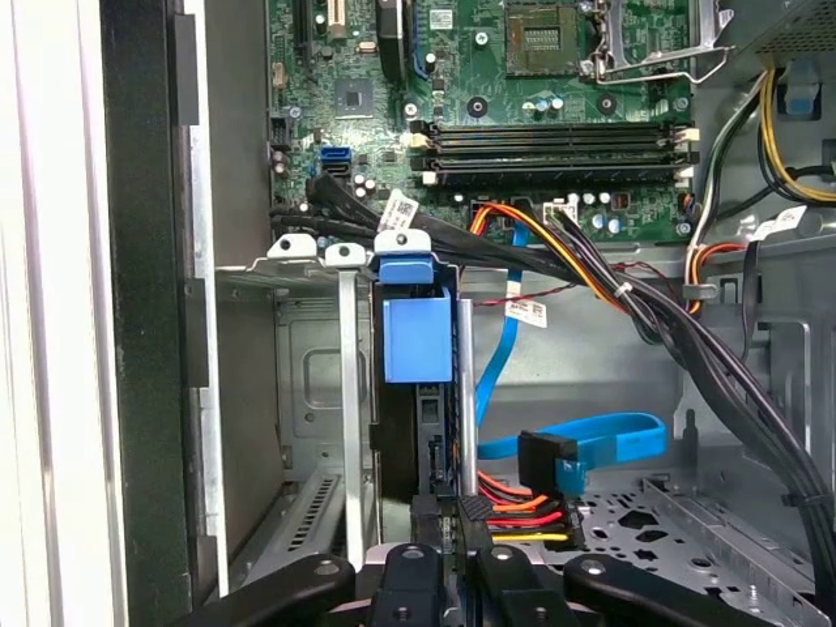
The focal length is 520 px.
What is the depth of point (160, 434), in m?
0.15
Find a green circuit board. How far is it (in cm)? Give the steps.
Location: (498, 71)
Opposite edges: (271, 114), (639, 122)
Apparent size = √((639 − 271)² + (122 − 114)²) = 368 px
Physical size ≈ 21.2 cm
Distance from the camera = focal length × physical size / apparent size = 520 × 21.2 / 368 = 30.0 cm
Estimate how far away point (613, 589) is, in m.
0.10
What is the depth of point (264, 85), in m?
0.30
